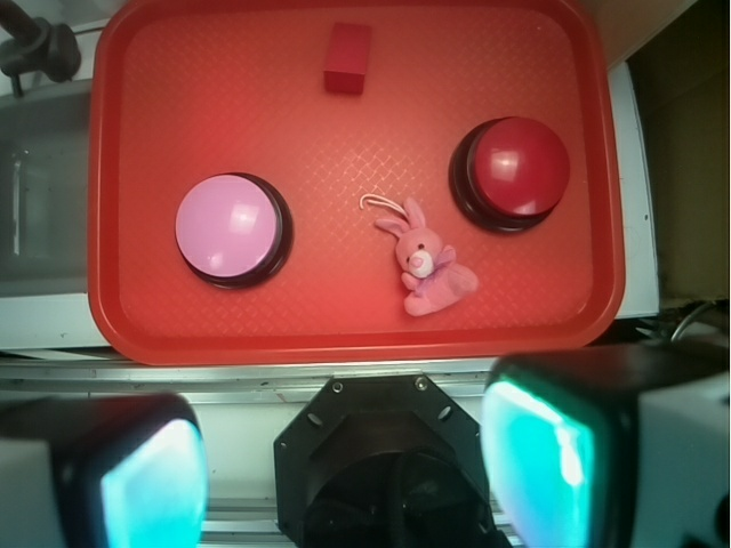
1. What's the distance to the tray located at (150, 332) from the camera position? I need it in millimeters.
Its depth is about 290mm.
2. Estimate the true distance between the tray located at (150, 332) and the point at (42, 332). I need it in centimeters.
That's roughly 9.5cm.
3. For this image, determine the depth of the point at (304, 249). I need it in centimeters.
It's about 29.6cm away.
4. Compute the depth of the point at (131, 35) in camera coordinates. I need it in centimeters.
About 30.1cm.
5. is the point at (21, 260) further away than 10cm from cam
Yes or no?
Yes
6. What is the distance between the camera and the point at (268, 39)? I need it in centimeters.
Estimated at 30.5cm.
